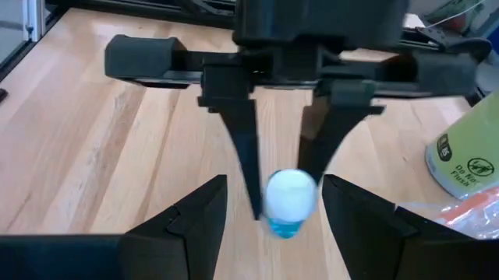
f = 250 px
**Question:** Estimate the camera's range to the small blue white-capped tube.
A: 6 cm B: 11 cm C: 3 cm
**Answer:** B

